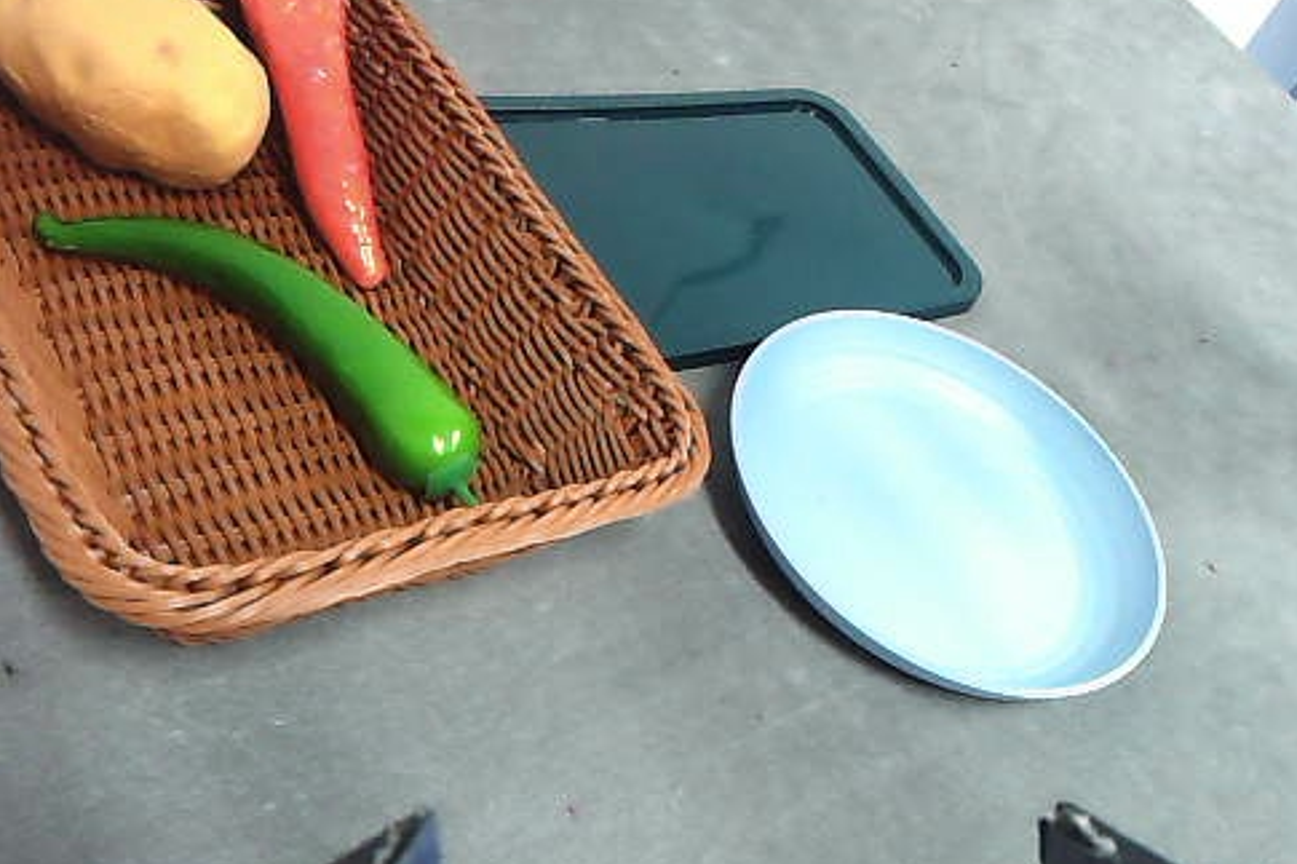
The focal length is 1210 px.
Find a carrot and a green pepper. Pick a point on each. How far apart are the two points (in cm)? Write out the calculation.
Carrot: at (311, 108), depth: about 43.1 cm
Green pepper: at (274, 316), depth: about 39.6 cm
Gap in the image plane: about 8.2 cm
Depth gap = 43.1 - 39.6 = 3.5 cm
Total distance = sqrt(gap in the image plane^2 + depth gap^2) = sqrt(8.2^2 + 3.5^2) = 8.9 cm
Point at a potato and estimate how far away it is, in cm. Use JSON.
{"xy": [124, 70], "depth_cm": 38.5}
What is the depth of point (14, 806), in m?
0.31
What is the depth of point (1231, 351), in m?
0.70
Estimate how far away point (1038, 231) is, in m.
0.69
